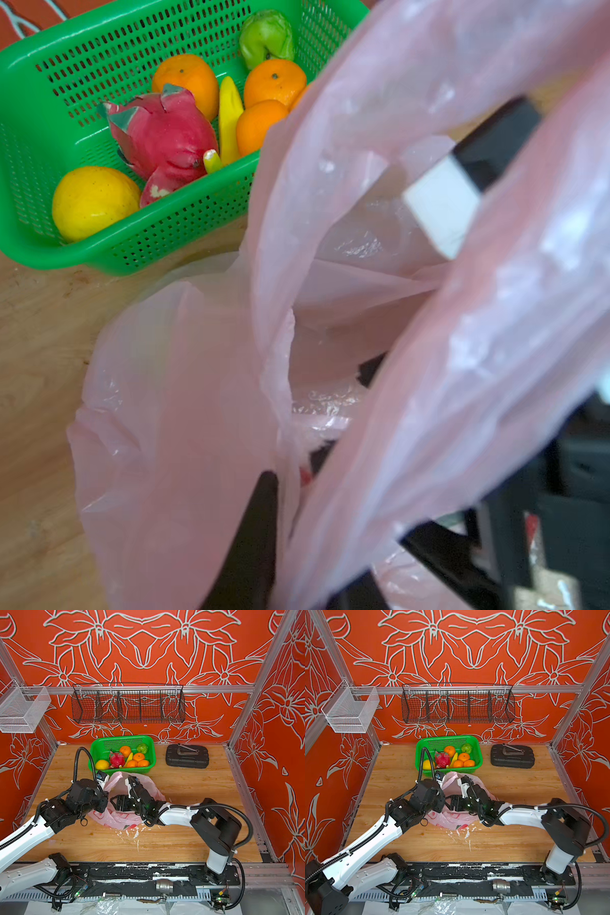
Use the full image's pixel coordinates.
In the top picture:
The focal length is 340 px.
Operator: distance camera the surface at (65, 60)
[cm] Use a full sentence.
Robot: The surface at (65, 60) lies at roughly 34.9 centimetres from the camera.
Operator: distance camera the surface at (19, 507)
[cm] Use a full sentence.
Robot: The surface at (19, 507) lies at roughly 27.2 centimetres from the camera.
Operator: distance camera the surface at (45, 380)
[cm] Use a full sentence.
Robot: The surface at (45, 380) lies at roughly 30.7 centimetres from the camera.
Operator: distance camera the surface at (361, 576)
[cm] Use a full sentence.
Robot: The surface at (361, 576) lies at roughly 6.3 centimetres from the camera.
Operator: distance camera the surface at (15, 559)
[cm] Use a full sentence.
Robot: The surface at (15, 559) lies at roughly 26.0 centimetres from the camera.
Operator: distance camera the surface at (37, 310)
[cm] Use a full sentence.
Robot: The surface at (37, 310) lies at roughly 33.2 centimetres from the camera.
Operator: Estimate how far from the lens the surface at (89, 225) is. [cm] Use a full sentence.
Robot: In this image, the depth of the surface at (89, 225) is roughly 29.1 centimetres.
